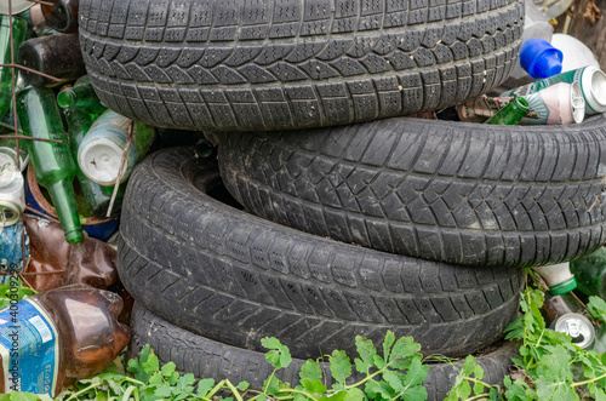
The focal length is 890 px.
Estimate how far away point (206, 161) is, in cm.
142.9
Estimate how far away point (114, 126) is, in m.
1.37
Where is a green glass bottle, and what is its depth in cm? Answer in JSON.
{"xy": [51, 154], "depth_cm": 140.0}
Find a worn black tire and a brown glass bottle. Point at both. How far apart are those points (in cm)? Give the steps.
Worn black tire: pixel (290, 275), depth ≈ 112.3 cm
Brown glass bottle: pixel (51, 58), depth ≈ 136.5 cm
Offset across the image ≈ 48.5 cm
Depth offset = 136.5 - 112.3 = 24.2 cm
Distance = √(offset across the image² + depth offset²) = √(48.5² + 24.2²) = 54.2 cm
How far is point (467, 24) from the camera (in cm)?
111.7
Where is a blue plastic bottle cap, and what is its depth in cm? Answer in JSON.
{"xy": [541, 58], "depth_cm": 139.9}
